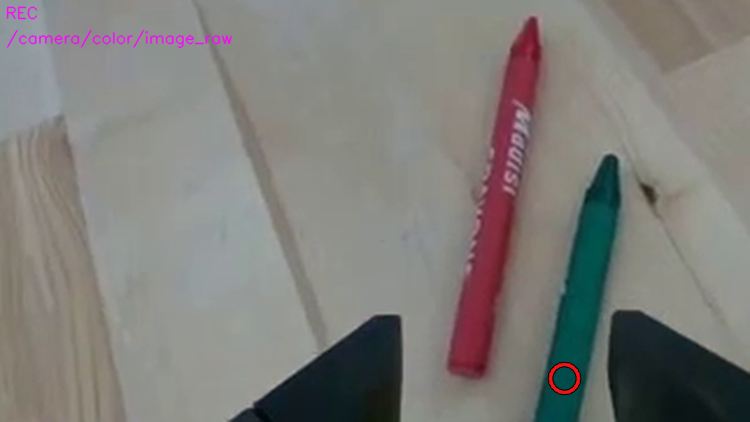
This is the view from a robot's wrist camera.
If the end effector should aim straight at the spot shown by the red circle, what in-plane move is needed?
0.013 m to the right, 0.021 m down
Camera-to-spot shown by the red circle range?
0.141 m
